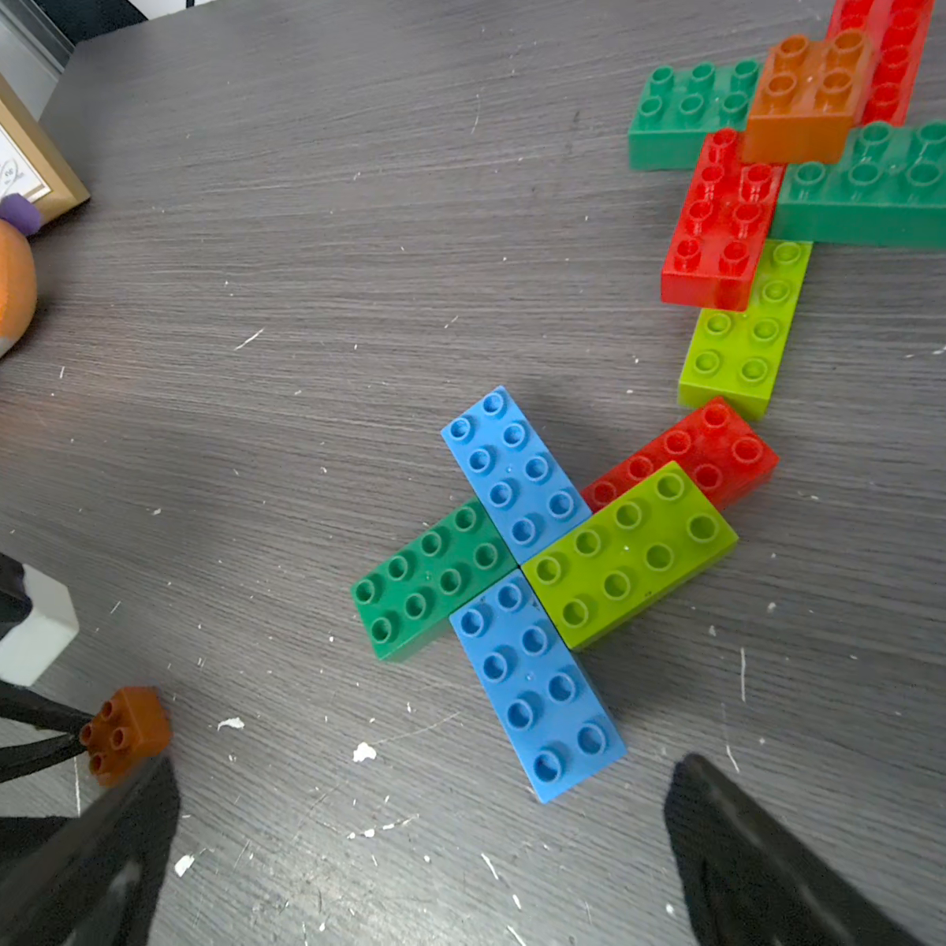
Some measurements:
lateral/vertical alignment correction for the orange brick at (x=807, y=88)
right by 13.0 cm, up by 11.9 cm
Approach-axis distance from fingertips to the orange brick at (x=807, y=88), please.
16.1 cm
